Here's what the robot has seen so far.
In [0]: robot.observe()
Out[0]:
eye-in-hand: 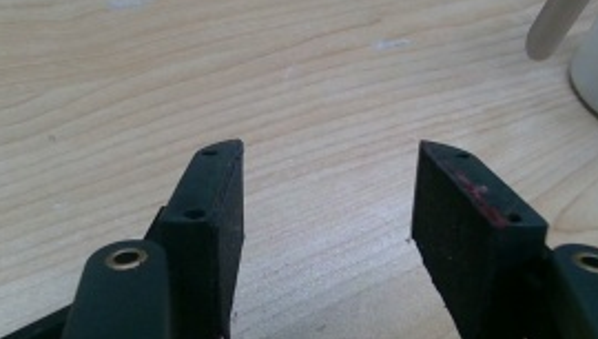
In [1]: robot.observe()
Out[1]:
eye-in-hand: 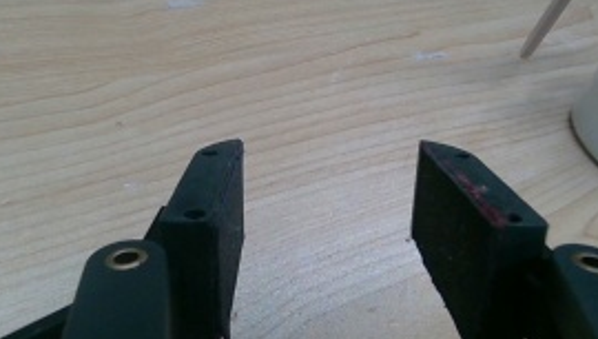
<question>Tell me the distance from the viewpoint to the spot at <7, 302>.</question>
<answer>128 mm.</answer>
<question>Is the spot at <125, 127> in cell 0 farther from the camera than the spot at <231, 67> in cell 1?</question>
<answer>No.</answer>
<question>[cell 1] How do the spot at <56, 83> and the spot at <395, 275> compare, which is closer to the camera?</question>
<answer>The spot at <395, 275>.</answer>
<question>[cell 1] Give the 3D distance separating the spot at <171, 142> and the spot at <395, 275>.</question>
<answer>91 mm.</answer>
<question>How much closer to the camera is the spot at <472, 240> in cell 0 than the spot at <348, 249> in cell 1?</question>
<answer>78 mm.</answer>
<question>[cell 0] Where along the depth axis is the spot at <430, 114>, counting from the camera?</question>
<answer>196 mm.</answer>
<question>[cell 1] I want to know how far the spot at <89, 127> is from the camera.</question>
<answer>174 mm.</answer>
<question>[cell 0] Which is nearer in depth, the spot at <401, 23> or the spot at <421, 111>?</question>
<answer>The spot at <421, 111>.</answer>
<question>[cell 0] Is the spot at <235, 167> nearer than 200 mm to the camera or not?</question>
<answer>Yes.</answer>
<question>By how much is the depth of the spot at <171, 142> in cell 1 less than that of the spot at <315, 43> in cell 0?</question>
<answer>45 mm.</answer>
